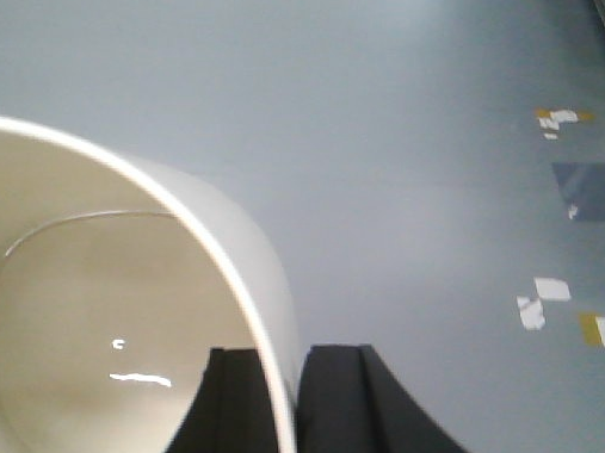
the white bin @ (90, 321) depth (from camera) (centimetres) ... 18
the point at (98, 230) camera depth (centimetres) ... 17
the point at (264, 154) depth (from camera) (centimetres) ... 147
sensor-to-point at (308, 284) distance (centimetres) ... 123
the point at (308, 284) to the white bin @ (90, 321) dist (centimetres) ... 105
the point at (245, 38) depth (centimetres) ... 177
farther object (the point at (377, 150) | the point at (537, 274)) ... point at (377, 150)
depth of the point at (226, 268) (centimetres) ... 10
